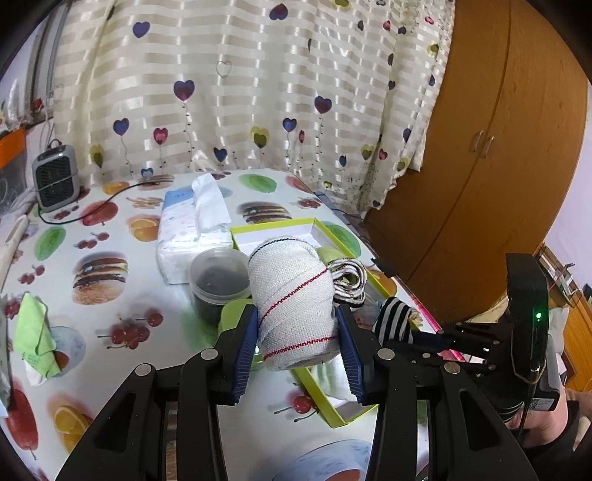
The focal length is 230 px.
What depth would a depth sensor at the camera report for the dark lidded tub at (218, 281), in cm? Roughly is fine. around 21cm
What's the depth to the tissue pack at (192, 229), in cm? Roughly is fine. around 23cm
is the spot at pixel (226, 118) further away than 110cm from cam no
